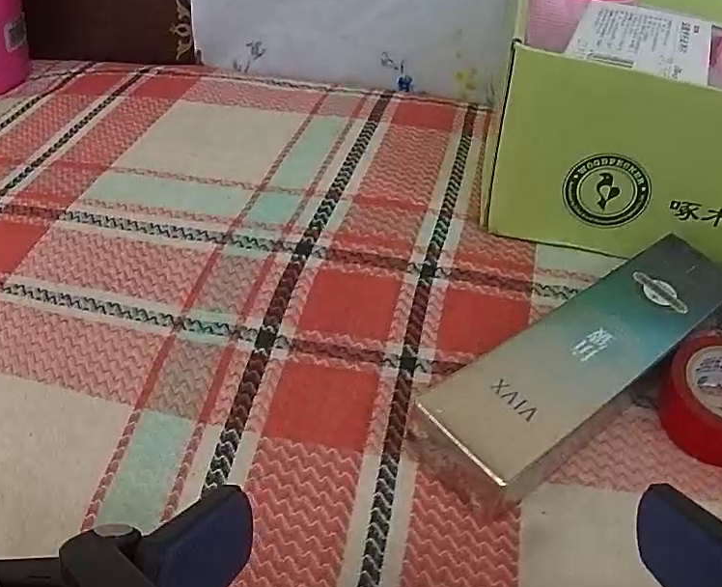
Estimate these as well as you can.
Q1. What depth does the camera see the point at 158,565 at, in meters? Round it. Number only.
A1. 0.10

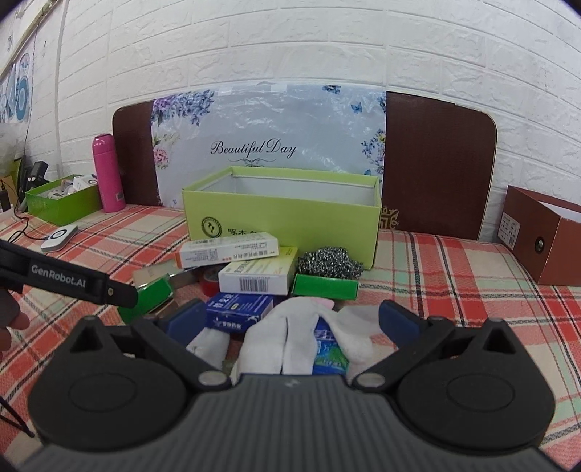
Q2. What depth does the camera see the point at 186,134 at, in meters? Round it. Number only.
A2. 0.50

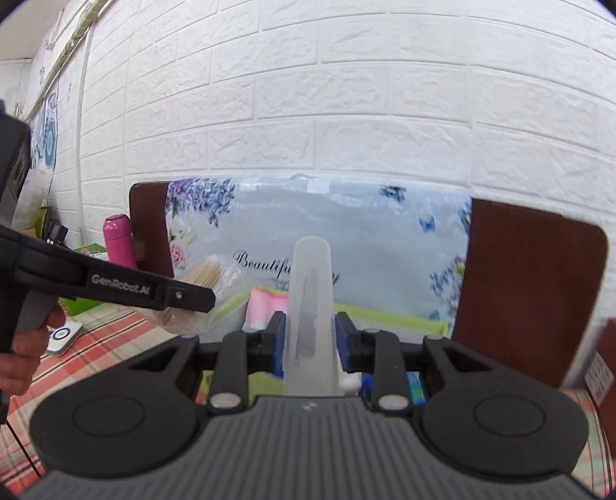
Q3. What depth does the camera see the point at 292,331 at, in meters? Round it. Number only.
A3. 0.13

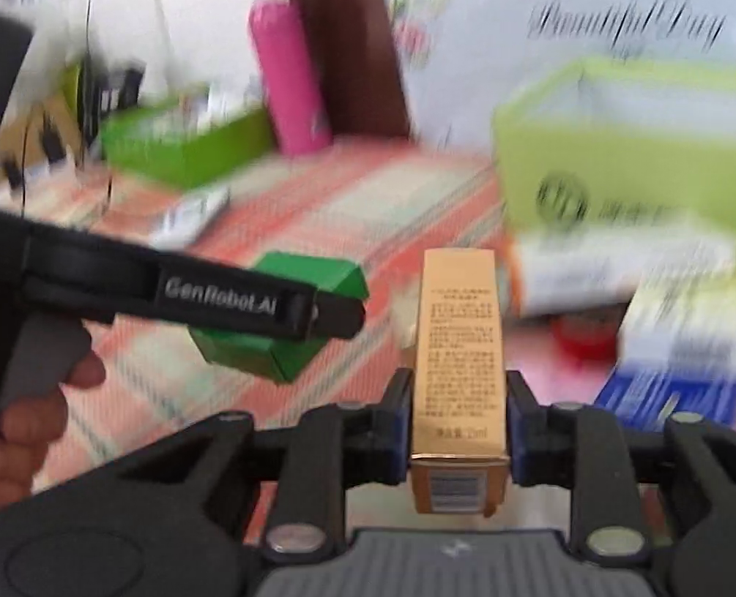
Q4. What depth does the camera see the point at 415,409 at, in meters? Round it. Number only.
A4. 0.12

